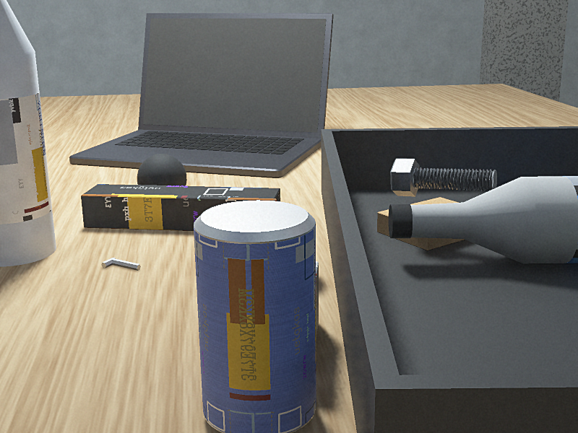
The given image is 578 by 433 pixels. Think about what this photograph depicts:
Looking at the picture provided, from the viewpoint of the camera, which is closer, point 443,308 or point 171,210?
point 443,308

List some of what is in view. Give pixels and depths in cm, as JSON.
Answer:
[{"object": "laptop", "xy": [227, 94], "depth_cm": 120.4}, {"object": "bolt", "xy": [418, 177], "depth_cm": 69.6}]

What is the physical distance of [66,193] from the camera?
920 mm

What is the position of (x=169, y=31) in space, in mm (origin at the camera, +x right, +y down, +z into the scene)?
(-195, -302, 1235)

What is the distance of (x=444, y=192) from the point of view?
89.2 centimetres

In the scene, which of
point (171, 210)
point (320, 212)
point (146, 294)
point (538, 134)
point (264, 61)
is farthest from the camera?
point (264, 61)

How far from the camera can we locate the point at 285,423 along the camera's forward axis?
1.358ft

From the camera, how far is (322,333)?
545 millimetres

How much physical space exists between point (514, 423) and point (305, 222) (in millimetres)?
142

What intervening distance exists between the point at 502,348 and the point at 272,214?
0.206 metres

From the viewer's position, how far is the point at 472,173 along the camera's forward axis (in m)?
0.676

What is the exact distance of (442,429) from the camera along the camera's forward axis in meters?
0.330

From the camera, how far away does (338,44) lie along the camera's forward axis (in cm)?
386.0

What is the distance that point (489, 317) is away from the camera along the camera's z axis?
56.0 cm

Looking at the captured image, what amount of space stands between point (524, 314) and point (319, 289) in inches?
6.38

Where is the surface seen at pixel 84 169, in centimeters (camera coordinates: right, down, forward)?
(-28.0, -6.5, 103.8)

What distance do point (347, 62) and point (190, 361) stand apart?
3530 millimetres

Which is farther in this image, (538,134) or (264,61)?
(264,61)
